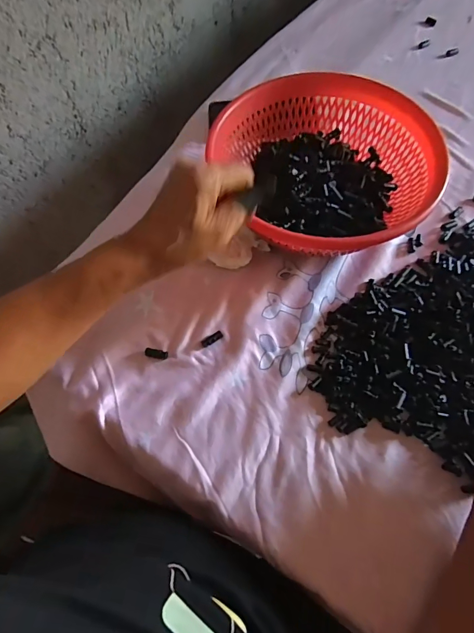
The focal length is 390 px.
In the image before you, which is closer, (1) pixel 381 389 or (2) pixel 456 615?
(2) pixel 456 615

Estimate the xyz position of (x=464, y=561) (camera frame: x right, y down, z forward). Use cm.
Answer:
(18.4, 19.9, 31.6)

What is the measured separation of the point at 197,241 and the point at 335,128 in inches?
12.76

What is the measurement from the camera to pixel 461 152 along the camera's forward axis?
545 mm

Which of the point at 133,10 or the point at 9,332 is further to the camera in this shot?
the point at 133,10

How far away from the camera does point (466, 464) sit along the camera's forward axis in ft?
1.212

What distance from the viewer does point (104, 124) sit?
74.8 centimetres

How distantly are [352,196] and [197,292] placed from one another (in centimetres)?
20.9

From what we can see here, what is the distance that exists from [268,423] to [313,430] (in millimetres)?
45

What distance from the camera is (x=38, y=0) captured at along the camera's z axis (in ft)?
1.802

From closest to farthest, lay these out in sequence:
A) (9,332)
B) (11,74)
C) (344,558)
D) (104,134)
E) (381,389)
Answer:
(9,332)
(344,558)
(381,389)
(11,74)
(104,134)

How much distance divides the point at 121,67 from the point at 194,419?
650 millimetres

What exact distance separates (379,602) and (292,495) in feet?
0.356

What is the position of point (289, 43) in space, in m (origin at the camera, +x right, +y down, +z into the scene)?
(0.089, -0.458, 0.672)

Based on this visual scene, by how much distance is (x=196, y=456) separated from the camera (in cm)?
38.8

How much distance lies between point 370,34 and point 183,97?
0.405 m

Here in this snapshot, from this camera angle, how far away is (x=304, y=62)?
654 millimetres

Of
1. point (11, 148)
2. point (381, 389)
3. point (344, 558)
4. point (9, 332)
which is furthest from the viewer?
point (11, 148)

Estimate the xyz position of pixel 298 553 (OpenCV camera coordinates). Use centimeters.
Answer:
(5.5, 21.0, 34.7)

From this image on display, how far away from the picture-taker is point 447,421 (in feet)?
1.267

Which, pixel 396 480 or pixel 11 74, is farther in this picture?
pixel 11 74

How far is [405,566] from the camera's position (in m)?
0.343

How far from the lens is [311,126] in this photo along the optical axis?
531 millimetres
